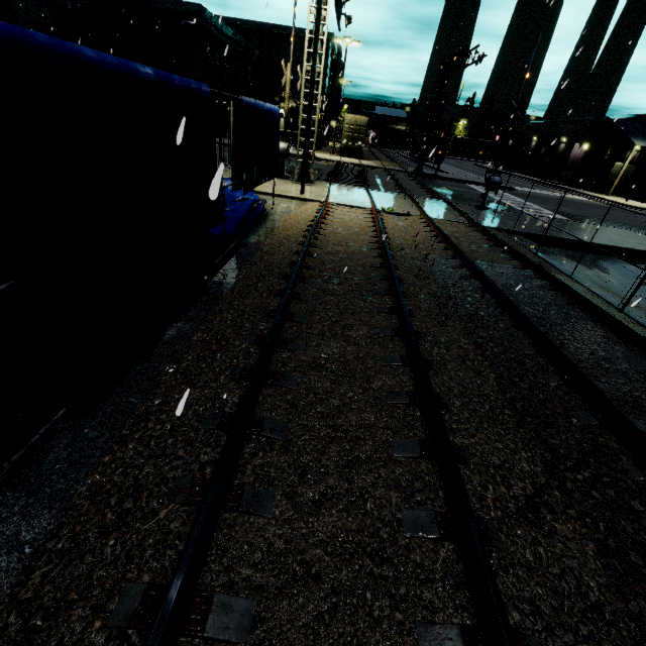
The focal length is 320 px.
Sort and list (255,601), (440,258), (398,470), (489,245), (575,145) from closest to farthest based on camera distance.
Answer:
1. (255,601)
2. (398,470)
3. (440,258)
4. (489,245)
5. (575,145)

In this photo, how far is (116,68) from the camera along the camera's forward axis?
10.2ft

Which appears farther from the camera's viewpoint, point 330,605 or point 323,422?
point 323,422

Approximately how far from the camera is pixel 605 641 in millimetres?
2270

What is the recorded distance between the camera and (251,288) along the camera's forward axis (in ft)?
20.1

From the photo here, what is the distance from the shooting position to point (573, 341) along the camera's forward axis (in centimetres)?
591

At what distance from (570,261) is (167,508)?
1385 centimetres

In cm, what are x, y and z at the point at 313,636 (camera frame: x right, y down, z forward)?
(-6, 199, 205)

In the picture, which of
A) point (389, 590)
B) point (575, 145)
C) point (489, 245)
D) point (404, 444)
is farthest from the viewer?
point (575, 145)

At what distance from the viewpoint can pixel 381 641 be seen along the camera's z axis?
2072mm

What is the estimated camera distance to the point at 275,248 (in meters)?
8.16

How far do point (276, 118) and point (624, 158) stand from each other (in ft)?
174

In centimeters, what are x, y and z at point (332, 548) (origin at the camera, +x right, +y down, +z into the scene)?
(7, 174, 249)

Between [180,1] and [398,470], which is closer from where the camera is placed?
[398,470]

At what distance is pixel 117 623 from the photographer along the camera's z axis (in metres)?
1.96

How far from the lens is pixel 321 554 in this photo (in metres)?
2.45

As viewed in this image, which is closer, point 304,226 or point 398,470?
point 398,470

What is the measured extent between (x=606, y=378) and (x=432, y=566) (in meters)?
4.49

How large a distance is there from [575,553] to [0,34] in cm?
579

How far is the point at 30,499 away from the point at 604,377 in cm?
723

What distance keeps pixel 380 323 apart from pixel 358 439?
8.28ft

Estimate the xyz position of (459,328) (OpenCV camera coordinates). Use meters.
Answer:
(2.52, 0.10, 5.96)

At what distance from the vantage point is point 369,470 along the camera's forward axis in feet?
10.2
